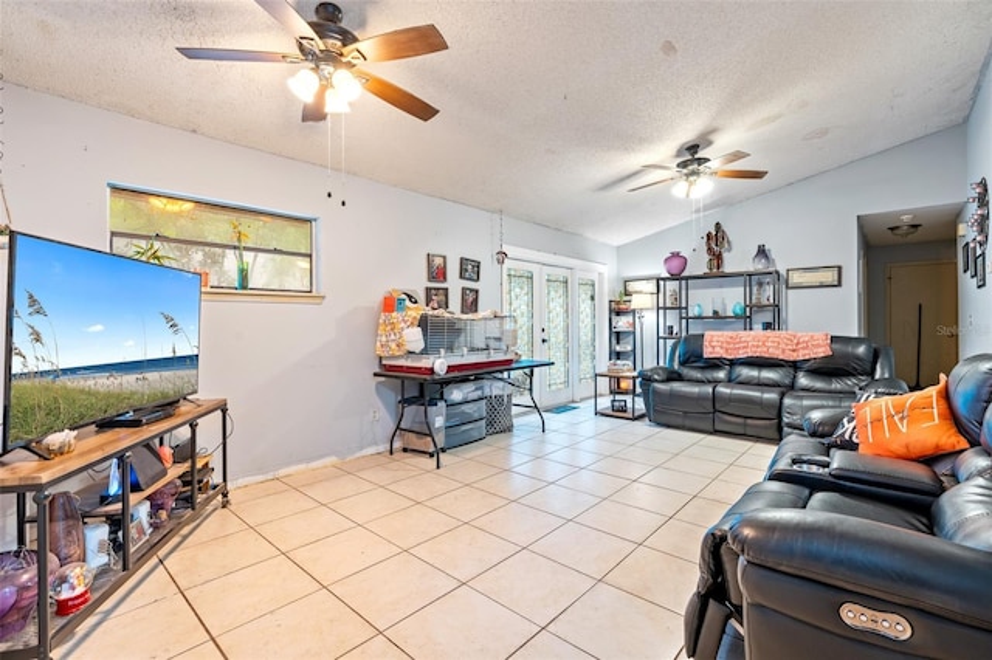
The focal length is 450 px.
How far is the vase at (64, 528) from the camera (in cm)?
178.7
